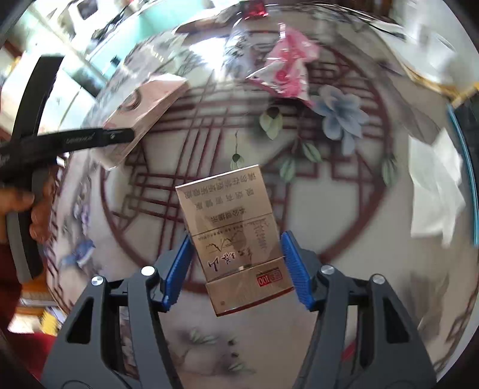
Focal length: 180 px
> Which is the far one, the pink heart-printed wrapper at column 283, row 76 or the brown box at column 227, row 209?
The pink heart-printed wrapper.
> Give me the width of the brown box at column 227, row 209, please. Give it in centimetres. Round it.
5 cm.
